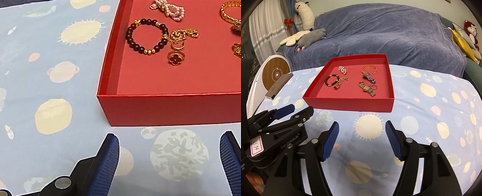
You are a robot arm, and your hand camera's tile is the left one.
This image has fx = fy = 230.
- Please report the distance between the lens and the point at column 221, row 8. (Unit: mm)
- About 294 mm
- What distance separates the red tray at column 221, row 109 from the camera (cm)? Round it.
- About 18 cm
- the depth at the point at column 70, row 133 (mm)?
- About 224 mm
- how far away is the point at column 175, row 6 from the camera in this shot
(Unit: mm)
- About 292 mm
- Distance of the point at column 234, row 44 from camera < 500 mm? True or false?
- True
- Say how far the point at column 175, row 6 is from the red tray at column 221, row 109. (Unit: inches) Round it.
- About 7 in
